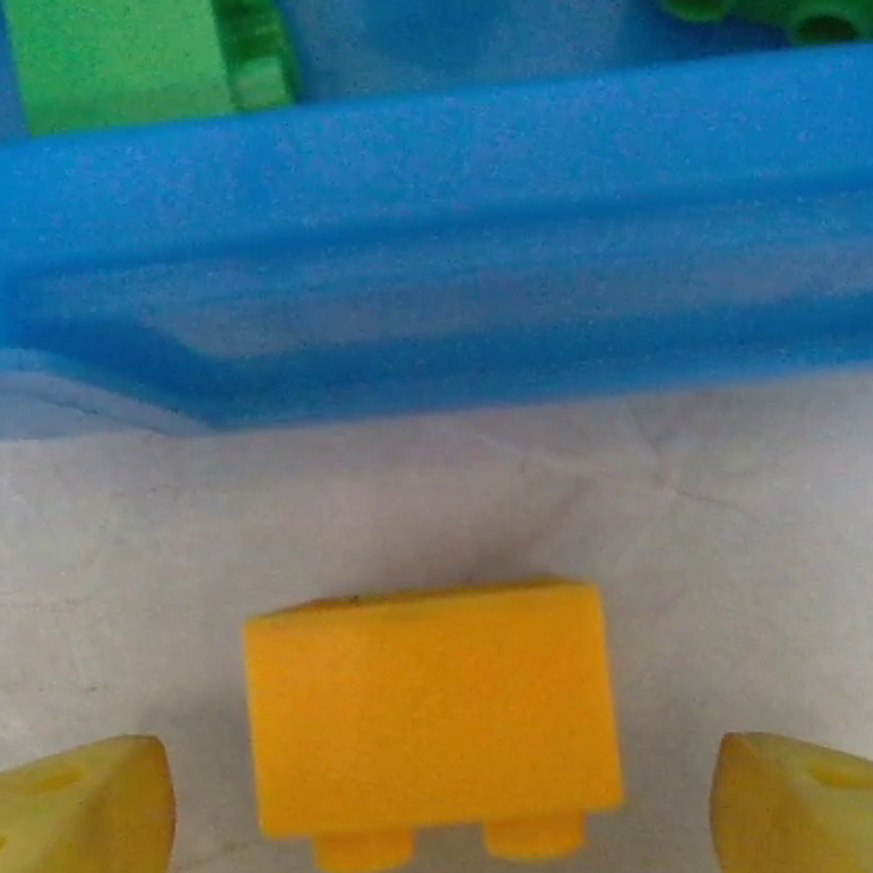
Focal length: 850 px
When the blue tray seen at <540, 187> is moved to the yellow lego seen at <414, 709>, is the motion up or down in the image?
Down.

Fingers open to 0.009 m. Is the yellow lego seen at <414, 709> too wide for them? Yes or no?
Yes.

